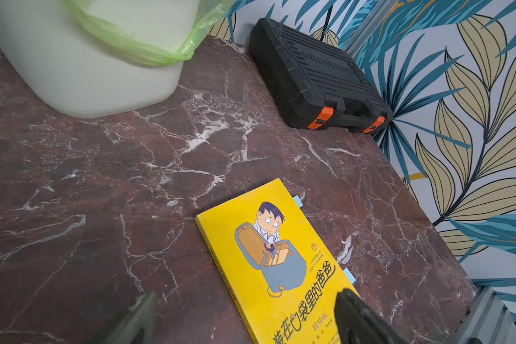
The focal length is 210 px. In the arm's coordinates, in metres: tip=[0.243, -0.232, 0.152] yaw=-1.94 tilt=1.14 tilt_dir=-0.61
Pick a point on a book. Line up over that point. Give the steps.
Book: pixel (283, 275)
Going straight down, the gripper lands at: (177, 318)
Error right in the image ≈ 0.116 m
Error up in the image ≈ 0.044 m
Image right, in the arm's axes = (cos(yaw), sin(yaw)) = (cos(-1.94), sin(-1.94)) = (-0.361, -0.933)
Image up, in the arm's axes = (-sin(yaw), cos(yaw)) = (0.933, -0.361)
Move = error right × image right + error up × image up = 0.116 × (-0.361, -0.933) + 0.044 × (0.933, -0.361) = (-0.001, -0.124) m
Goal = tip + move = (0.243, -0.232) + (-0.001, -0.124) = (0.242, -0.356) m
Length of the move = √((-0.001)² + (-0.124)²) = 0.124 m
Lined up before the move (within 0.02 m)? 0.124 ≥ 0.02, so no
